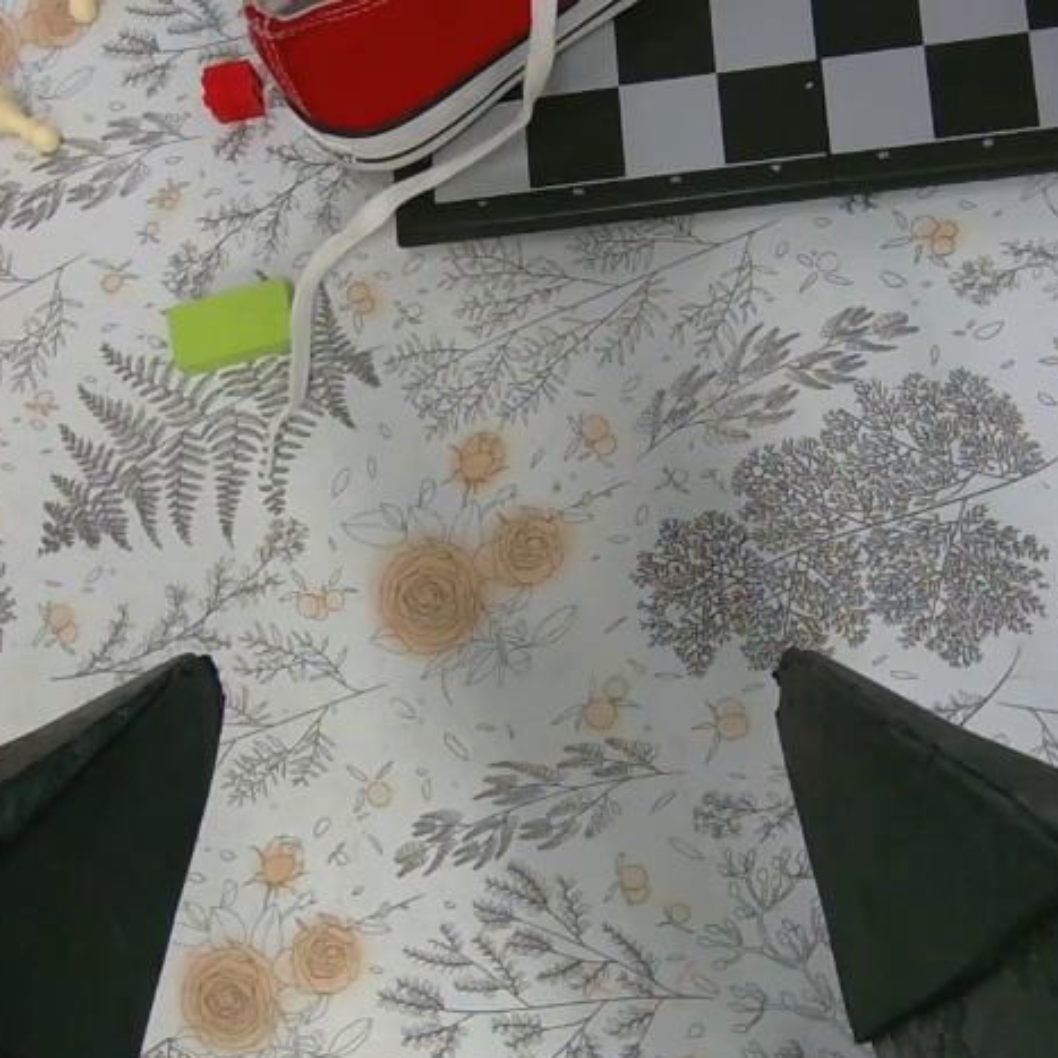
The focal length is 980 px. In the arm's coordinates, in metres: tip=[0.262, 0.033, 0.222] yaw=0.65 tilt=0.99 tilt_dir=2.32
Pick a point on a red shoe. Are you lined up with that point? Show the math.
Red shoe: at (395, 69)
Where the gripper would land if lowered vertically: (591, 663)
Error right in the picture ≈ -0.056 m
Error up in the picture ≈ 0.197 m
Picture right, in the arm's axes = (cos(yaw), sin(yaw)) = (cos(0.65), sin(0.65)) = (0.796, 0.605)
Picture up, in the arm's axes = (-sin(yaw), cos(yaw)) = (-0.605, 0.796)
Move = error right · picture right + error up · picture up = -0.056 · (0.796, 0.605) + 0.197 · (-0.605, 0.796) = (-0.164, 0.123) m
Goal = tip + move = (0.262, 0.033) + (-0.164, 0.123) = (0.098, 0.156) m
Length of the move = √((-0.164)² + 0.123²) = 0.205 m
Lined up (within 0.02 m)? 0.205 ≥ 0.02, so no
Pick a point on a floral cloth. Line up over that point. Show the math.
Floral cloth: at (1002, 436)
Where the gripper would land if lowered vertically: (591, 663)
Error right in the picture ≈ 0.150 m
Error up in the picture ≈ 0.080 m
Picture right, in the arm's axes = (cos(yaw), sin(yaw)) = (cos(0.65), sin(0.65)) = (0.796, 0.605)
Picture up, in the arm's axes = (-sin(yaw), cos(yaw)) = (-0.605, 0.796)
Move = error right · picture right + error up · picture up = 0.150 · (0.796, 0.605) + 0.080 · (-0.605, 0.796) = (0.071, 0.154) m
Goal = tip + move = (0.262, 0.033) + (0.071, 0.154) = (0.333, 0.187) m
Length of the move = √(0.071² + 0.154²) = 0.170 m
Lined up to begin with (within 0.02 m)? 0.170 ≥ 0.02, so no
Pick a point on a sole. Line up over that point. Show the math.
Sole: at (395, 148)
Where the gripper would land if lowered vertically: (591, 663)
Error right in the picture ≈ -0.064 m
Error up in the picture ≈ 0.184 m
Picture right, in the arm's axes = (cos(yaw), sin(yaw)) = (cos(0.65), sin(0.65)) = (0.796, 0.605)
Picture up, in the arm's axes = (-sin(yaw), cos(yaw)) = (-0.605, 0.796)
Move = error right · picture right + error up · picture up = -0.064 · (0.796, 0.605) + 0.184 · (-0.605, 0.796) = (-0.162, 0.108) m
Goal = tip + move = (0.262, 0.033) + (-0.162, 0.108) = (0.100, 0.141) m
Length of the move = √((-0.162)² + 0.108²) = 0.195 m
Lined up to begin with (within 0.02 m)? 0.195 ≥ 0.02, so no
